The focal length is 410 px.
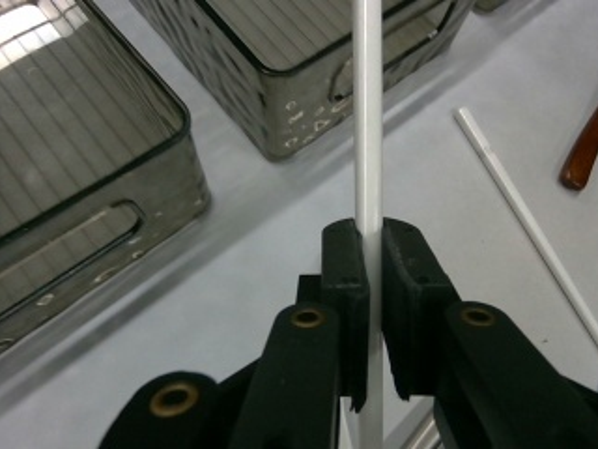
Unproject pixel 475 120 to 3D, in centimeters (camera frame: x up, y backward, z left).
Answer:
(6.5, -24.4, -11.0)

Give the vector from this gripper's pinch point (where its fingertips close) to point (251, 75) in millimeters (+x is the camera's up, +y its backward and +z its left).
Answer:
(68, -54, 39)

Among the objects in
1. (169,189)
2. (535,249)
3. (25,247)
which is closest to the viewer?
(25,247)

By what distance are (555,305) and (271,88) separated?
7.35 inches

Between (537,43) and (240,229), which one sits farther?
(537,43)

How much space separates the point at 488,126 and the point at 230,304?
0.610ft

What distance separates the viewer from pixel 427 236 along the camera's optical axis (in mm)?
219

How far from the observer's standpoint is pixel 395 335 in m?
0.08

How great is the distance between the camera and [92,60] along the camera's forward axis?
0.24 meters

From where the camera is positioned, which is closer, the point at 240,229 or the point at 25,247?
the point at 25,247

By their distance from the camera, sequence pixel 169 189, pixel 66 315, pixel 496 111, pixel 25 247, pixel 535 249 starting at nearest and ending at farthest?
pixel 25 247 < pixel 169 189 < pixel 66 315 < pixel 535 249 < pixel 496 111

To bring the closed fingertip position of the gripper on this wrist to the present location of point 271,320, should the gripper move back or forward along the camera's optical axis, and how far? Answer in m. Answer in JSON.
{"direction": "forward", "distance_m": 0.090}

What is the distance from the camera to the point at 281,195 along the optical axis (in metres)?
0.22

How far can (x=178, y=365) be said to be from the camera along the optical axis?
0.636ft

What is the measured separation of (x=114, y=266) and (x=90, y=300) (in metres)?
0.02

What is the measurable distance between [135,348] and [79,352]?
0.080 feet

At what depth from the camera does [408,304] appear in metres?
0.07

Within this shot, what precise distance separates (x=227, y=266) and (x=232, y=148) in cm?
6.7

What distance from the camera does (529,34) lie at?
0.27 meters

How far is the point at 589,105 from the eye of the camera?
9.93 inches

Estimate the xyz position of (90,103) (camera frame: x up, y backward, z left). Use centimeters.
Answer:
(6.6, -23.2, 11.4)

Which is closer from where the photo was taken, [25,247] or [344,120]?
[25,247]

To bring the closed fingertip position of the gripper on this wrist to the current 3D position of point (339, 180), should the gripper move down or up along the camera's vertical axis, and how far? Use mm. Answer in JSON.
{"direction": "up", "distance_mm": 32}

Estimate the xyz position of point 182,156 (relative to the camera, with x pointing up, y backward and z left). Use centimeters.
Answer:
(2.6, -15.7, 4.4)

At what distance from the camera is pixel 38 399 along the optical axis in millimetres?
187

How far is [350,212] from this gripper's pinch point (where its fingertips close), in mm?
110

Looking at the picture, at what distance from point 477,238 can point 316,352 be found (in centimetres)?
18.7
